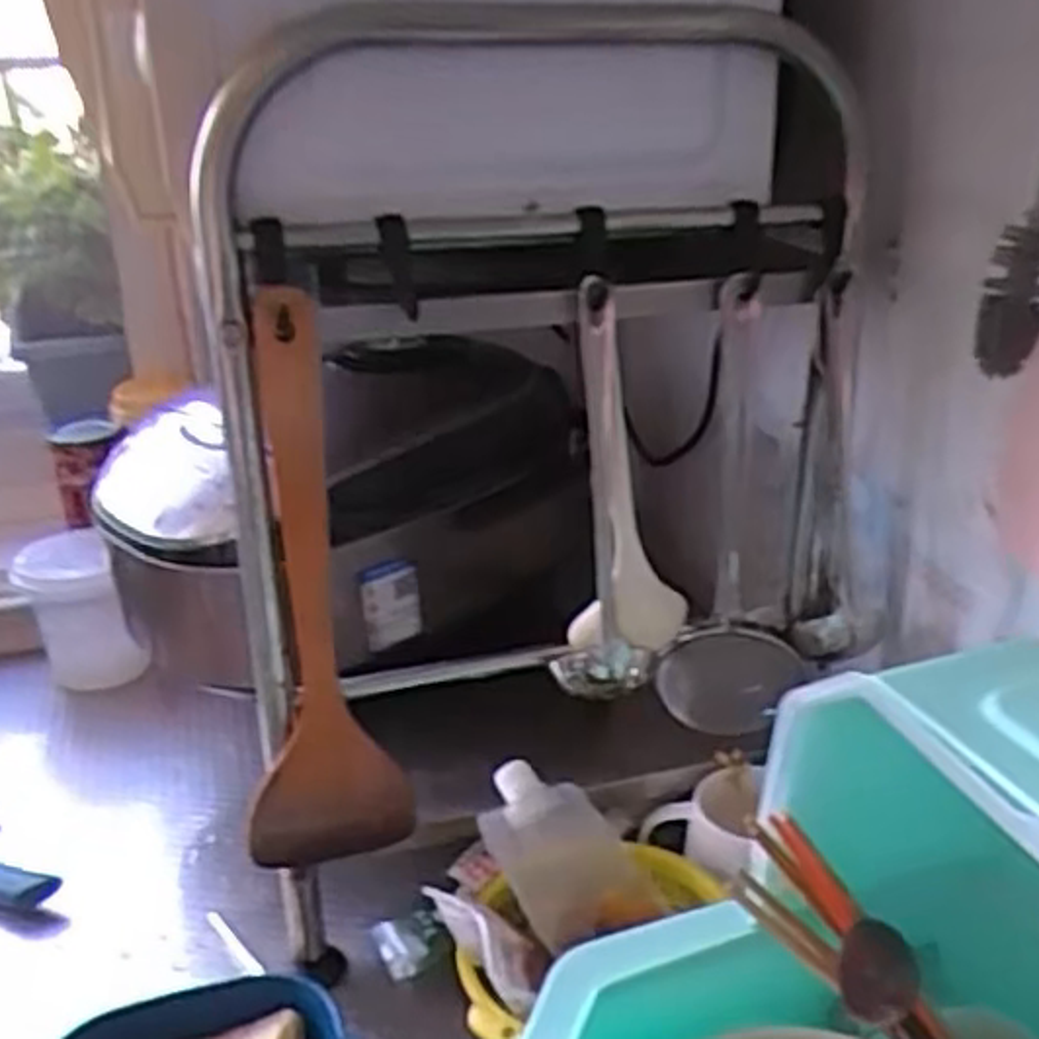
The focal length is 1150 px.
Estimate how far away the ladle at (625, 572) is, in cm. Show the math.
Endpoints: (604, 277), (572, 696)
Actual size ≈ 23.3 cm
Size in the image = √((604 − 572)² + (696 − 277)²) = 420 px
Depth = focal length × actual size ÷ size in the image = 1150 × 23.3 ÷ 420 = 63.8 cm
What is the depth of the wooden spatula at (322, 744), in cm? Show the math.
Endpoints: (308, 293), (308, 867)
Actual size ≈ 30.8 cm
Size in the image = 867 − 293 = 574 px
Depth = focal length × actual size ÷ size in the image = 1150 × 30.8 ÷ 574 = 61.7 cm
